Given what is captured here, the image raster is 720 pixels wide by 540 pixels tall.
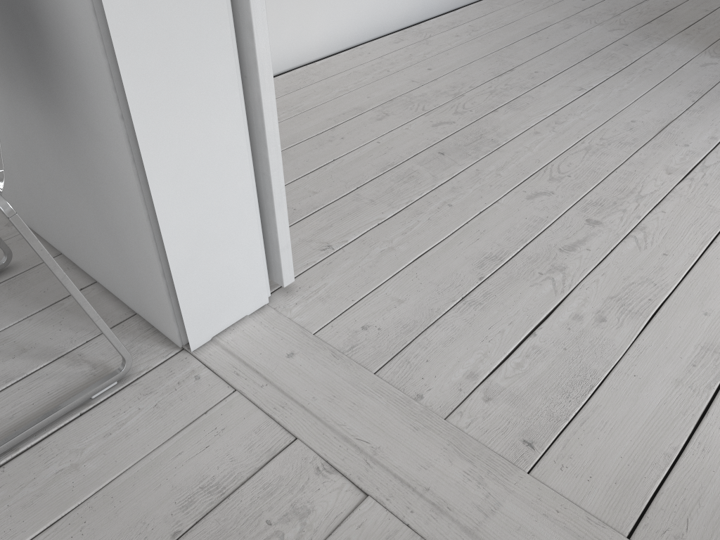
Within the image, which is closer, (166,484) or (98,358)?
(166,484)

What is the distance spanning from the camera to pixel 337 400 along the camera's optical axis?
3.86 ft

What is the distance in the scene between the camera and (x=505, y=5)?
11.0 ft

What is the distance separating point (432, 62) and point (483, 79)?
0.27 meters

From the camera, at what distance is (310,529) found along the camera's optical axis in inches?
38.5

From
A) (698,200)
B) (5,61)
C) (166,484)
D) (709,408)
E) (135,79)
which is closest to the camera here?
(135,79)

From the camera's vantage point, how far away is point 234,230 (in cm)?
124

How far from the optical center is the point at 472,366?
1.25 m

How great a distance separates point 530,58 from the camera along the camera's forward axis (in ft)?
8.79

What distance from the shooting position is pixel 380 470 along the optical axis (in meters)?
1.06

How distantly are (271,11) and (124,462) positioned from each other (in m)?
1.96

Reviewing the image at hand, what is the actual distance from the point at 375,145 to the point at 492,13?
5.33 ft

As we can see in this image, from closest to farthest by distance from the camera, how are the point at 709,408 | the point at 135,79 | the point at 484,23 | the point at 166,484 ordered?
the point at 135,79 < the point at 166,484 < the point at 709,408 < the point at 484,23

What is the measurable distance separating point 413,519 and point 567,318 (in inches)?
23.4

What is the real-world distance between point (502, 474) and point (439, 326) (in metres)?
0.38

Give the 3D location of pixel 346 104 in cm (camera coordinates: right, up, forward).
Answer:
(-5, 61, 232)

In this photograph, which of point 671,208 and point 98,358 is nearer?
point 98,358

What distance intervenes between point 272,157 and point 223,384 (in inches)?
17.9

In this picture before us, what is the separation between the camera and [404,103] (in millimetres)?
2315

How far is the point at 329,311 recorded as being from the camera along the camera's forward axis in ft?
4.56

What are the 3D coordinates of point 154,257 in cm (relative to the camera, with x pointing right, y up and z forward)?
(-39, 2, 117)

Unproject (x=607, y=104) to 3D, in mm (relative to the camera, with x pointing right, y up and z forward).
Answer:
(900, 595, 2271)

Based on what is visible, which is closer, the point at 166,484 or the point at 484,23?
the point at 166,484
